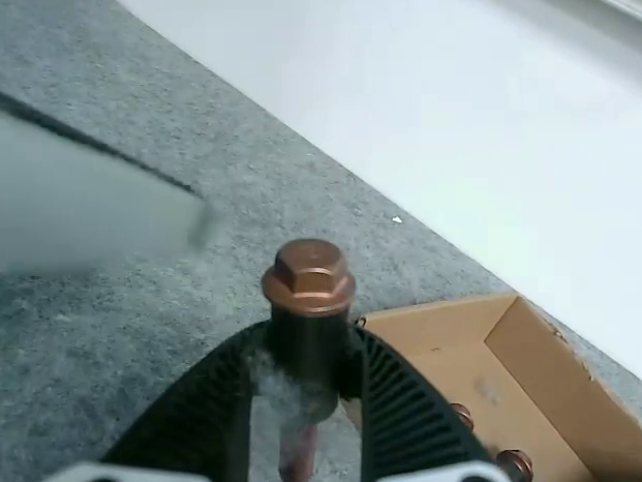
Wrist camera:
point (363,78) distance from viewpoint - 18.9 in
nearer item, the dark sleeve located at (307,352) vs point (622,301) - the dark sleeve located at (307,352)
estimated 3D distance, the dark sleeve located at (307,352) to point (363,78) - 16.9 in
point (197,73) / point (472,220) distance - 14.1 in
point (107,385) camera depth - 8.7 in
distance camera to point (197,73) - 21.9 in
range to point (472,220) - 18.3 in
